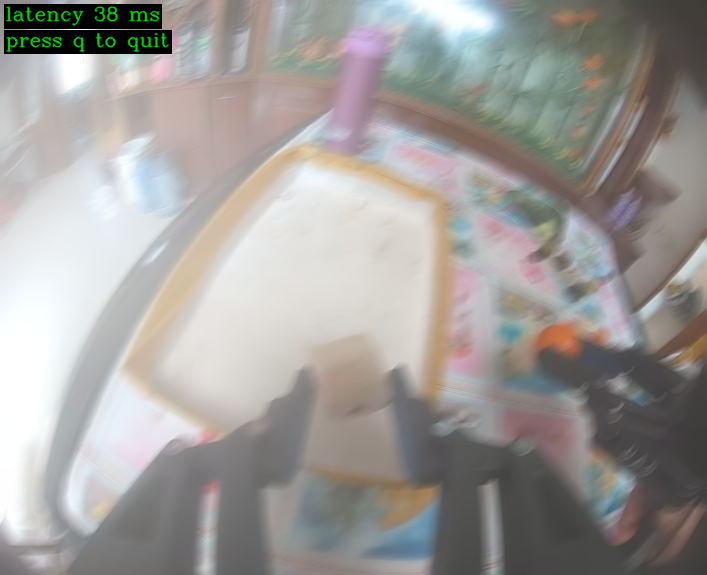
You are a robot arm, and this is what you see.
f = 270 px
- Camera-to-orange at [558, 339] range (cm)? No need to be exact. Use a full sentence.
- The camera sees the orange at [558, 339] at a depth of 14 centimetres.
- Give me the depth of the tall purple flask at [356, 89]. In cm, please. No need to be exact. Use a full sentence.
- The tall purple flask at [356, 89] lies at roughly 30 centimetres from the camera.
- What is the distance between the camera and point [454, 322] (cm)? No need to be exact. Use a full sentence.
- Point [454, 322] sits 24 centimetres from the camera.
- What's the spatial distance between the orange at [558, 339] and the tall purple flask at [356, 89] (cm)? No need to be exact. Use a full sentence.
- The 3D distance between the orange at [558, 339] and the tall purple flask at [356, 89] comes to 39 centimetres.
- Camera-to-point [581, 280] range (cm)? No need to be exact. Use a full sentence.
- Point [581, 280] has a depth from the camera of 36 centimetres.
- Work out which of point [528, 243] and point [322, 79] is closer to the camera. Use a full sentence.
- Of point [528, 243] and point [322, 79], the shallower in depth is point [528, 243].
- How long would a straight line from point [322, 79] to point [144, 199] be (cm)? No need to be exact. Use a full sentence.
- A straight line from point [322, 79] to point [144, 199] would be 117 centimetres long.
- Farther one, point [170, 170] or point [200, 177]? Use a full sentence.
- From the camera's viewpoint, the farther of point [170, 170] and point [200, 177] is point [200, 177].
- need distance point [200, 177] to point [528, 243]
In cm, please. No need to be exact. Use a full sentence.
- The estimated distance from point [528, 243] to point [200, 177] is 155 centimetres.
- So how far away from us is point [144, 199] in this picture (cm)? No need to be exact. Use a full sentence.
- Measured from the camera, point [144, 199] is 115 centimetres away.
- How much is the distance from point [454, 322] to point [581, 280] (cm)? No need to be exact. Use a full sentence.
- The distance of point [454, 322] from point [581, 280] is about 35 centimetres.
